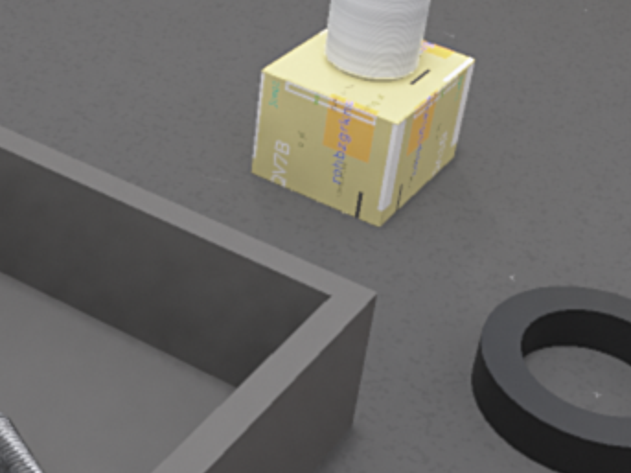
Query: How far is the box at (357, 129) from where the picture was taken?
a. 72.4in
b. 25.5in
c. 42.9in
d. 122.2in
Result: b. 25.5in
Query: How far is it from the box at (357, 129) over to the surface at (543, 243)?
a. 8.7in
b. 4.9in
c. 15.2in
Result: b. 4.9in
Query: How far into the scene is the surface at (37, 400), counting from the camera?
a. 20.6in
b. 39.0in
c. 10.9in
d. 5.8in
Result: a. 20.6in
